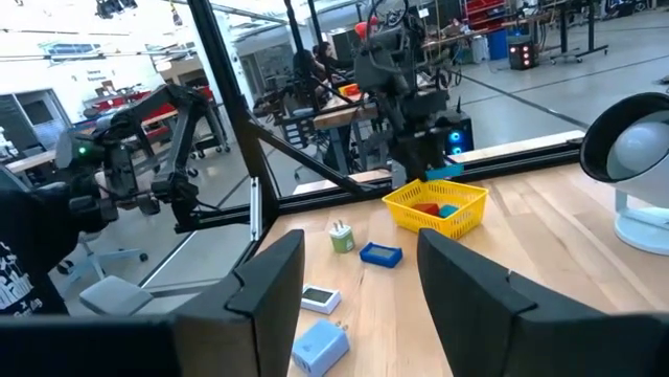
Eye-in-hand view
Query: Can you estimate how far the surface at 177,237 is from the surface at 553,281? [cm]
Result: 323.3
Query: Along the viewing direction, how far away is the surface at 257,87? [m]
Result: 4.790
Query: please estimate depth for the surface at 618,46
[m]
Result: 5.102
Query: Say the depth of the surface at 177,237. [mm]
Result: 3131
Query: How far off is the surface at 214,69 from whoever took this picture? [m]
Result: 0.724
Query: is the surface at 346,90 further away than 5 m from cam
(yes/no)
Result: no
